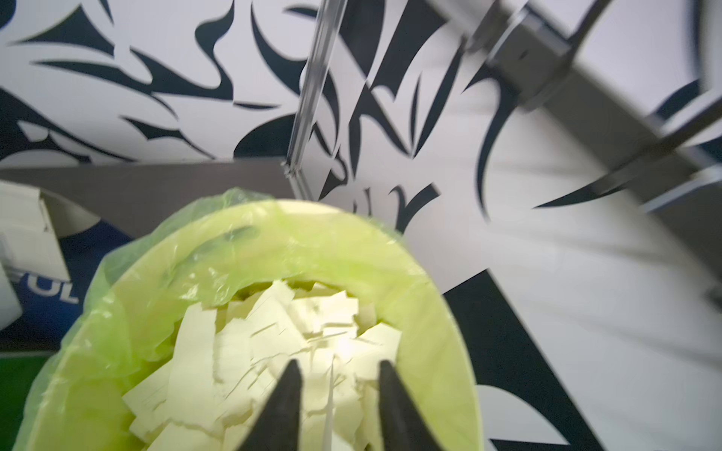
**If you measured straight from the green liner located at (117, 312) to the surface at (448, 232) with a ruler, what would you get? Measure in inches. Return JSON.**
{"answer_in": 13.5}

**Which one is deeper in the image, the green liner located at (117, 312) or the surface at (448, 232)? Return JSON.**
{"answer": "surface at (448, 232)"}

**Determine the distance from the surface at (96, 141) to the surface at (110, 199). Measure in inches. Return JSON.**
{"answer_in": 4.0}

